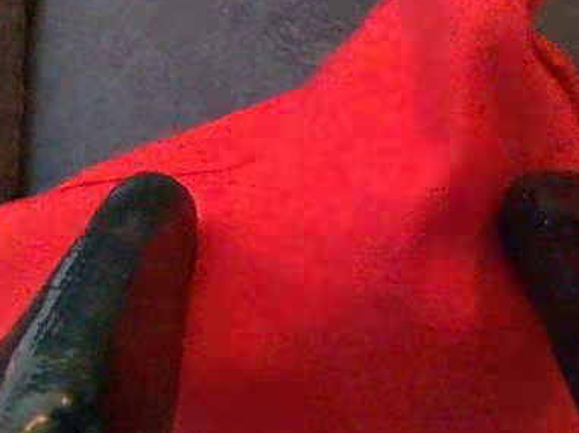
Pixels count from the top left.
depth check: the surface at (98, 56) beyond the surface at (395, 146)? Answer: yes
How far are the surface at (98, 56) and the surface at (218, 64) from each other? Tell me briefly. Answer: Close to 2.1 inches.
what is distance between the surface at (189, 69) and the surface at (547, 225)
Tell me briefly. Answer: Somewhere around 5.1 inches.
